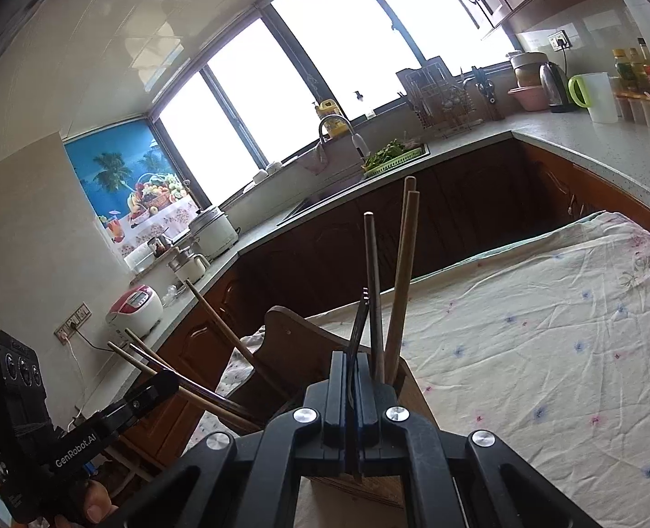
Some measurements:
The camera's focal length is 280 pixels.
Q: Please report the distance between the lens and pixel <490, 354>. Use centimetres. Roughly is fine.
A: 25 centimetres
Q: camera to pixel <209, 157> distance pls
Use centimetres. Roughly is fine.
A: 209 centimetres
Q: In this picture, how far from the camera is pixel <123, 195>, in centimetres? Roughly is fine.
A: 162 centimetres
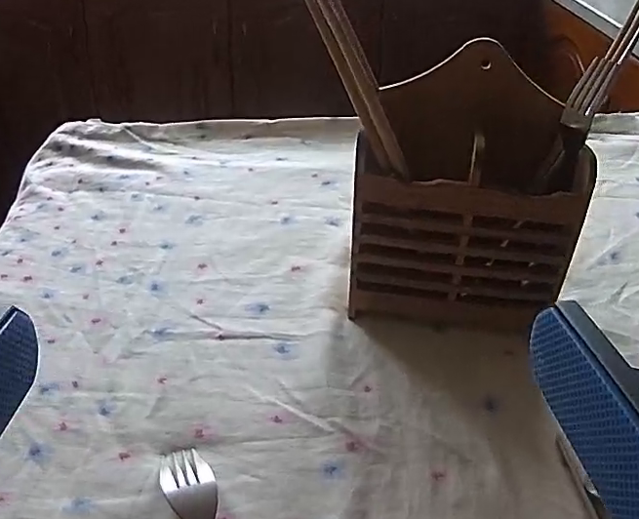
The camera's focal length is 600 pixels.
Q: Please report the distance between the lens and pixel <344, 303>. Use centimetres. Roughly is fine.
A: 44 centimetres
Q: camera to pixel <539, 116> distance pls
Use centimetres. Roughly is fine.
A: 37 centimetres
Q: In this picture, how far from the camera is pixel <2, 197>, in centimetres? Roughly is fine.
A: 156 centimetres
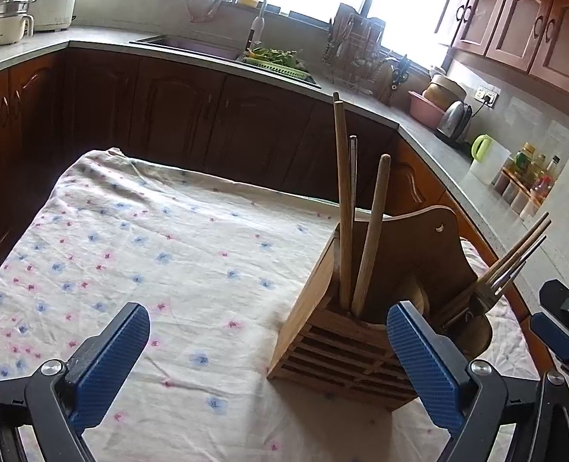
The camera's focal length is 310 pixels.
Q: Please report the distance between the lens and pixel <93, 241>. Use centimetres. Roughly is fine.
A: 30 centimetres
Q: camera to pixel <292, 413> distance pls
Use centimetres. Roughly is fine.
A: 24 centimetres
Q: In this picture, how far from the camera is pixel <26, 75>, in centimetres? Roughly is fine.
A: 68 centimetres
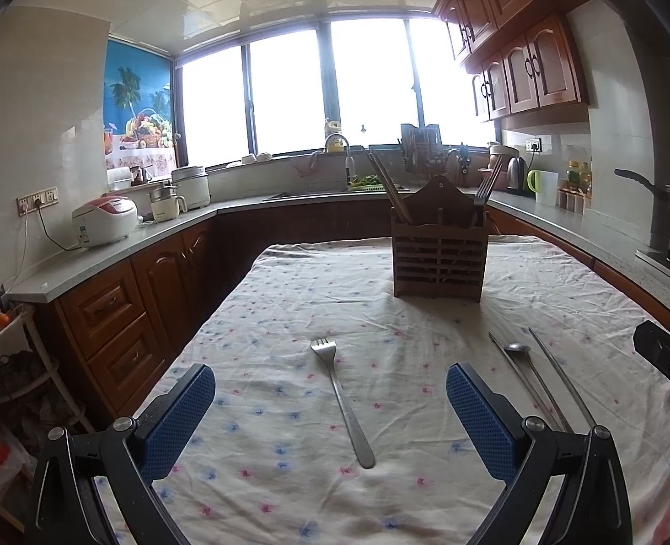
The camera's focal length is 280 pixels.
Q: Please report the distance between the lens and pixel <279, 401>. Use centimetres. Roughly is fine.
A: 25 centimetres
Q: camera to pixel <275, 503> distance pls
Use centimetres. Roughly is fine.
A: 15 centimetres
Q: In this picture, how far from the camera is pixel <274, 228>, in centimetres? Roughly is fine.
A: 151 centimetres
